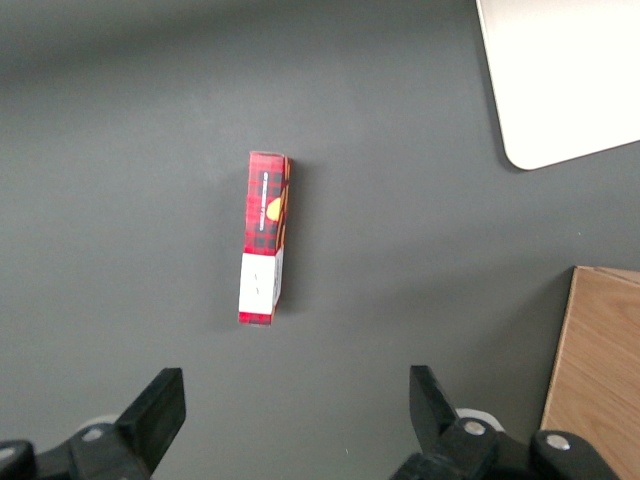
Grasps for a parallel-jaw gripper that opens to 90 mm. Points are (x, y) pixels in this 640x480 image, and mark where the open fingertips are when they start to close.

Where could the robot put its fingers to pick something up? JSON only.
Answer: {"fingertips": [[240, 236], [287, 241]]}

